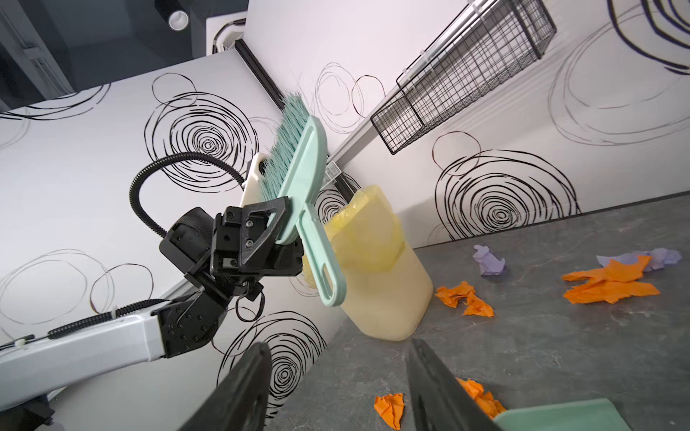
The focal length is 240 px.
In the image, to move the mint-green dustpan near (593, 415) to the green brush near (295, 163), is the direction down or up?
(A) down (B) up
-> (B)
Compared with the mint-green dustpan near (593, 415), which side is the green brush near (295, 163) on in the image, left or right?
(A) left (B) right
-> (A)
If the gripper travels 32 cm the way it's pointing, do its fingertips pass the point level with the green brush near (295, 163)?
(A) Yes (B) No
-> (A)
